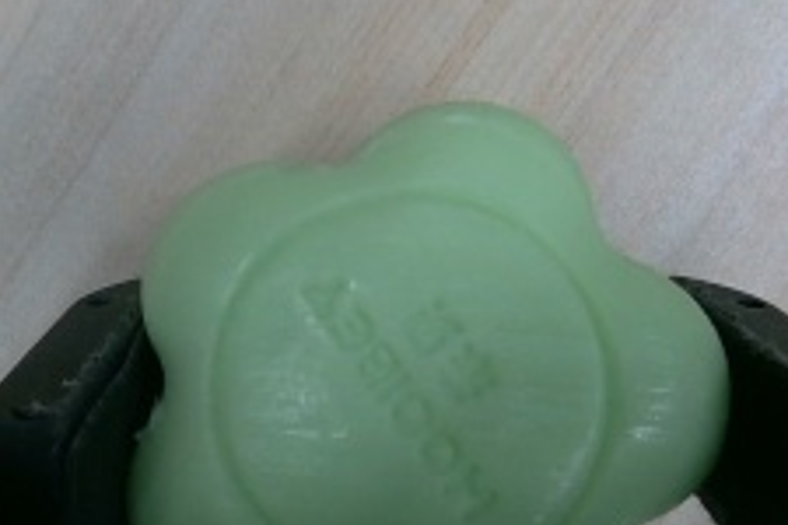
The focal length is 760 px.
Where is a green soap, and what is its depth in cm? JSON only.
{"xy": [436, 414], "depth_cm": 7.0}
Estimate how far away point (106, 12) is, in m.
0.113
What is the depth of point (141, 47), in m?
0.114
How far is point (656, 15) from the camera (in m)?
0.112
